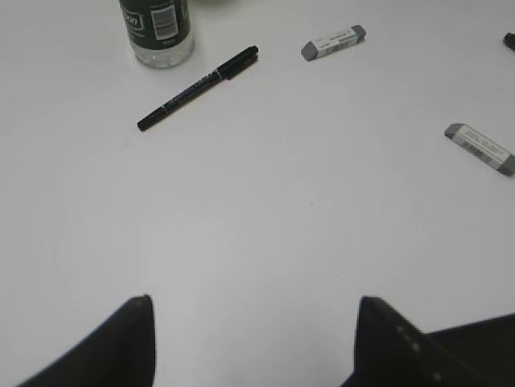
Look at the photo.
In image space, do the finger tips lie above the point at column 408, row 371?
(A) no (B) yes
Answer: B
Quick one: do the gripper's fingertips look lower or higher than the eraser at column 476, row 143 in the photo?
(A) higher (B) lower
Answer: B
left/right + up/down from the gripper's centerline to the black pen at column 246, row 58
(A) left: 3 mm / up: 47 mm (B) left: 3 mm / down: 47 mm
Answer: A
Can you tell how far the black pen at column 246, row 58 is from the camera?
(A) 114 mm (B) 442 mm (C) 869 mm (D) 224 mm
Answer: B
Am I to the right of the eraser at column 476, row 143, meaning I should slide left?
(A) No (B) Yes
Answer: A
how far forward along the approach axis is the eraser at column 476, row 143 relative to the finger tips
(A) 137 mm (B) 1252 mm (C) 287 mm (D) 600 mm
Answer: C
